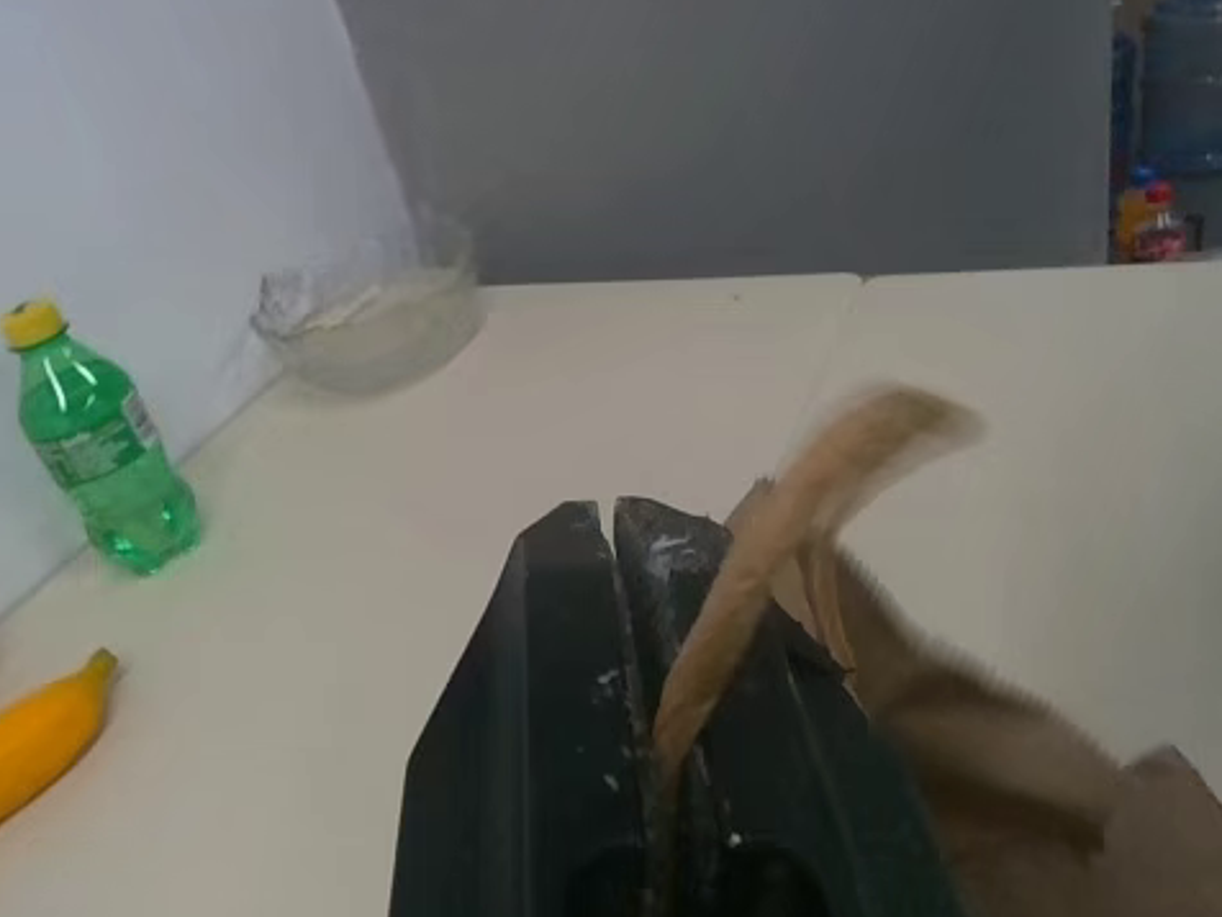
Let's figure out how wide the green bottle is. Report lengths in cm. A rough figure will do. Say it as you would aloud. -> six centimetres
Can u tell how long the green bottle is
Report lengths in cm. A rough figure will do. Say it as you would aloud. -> seventeen centimetres
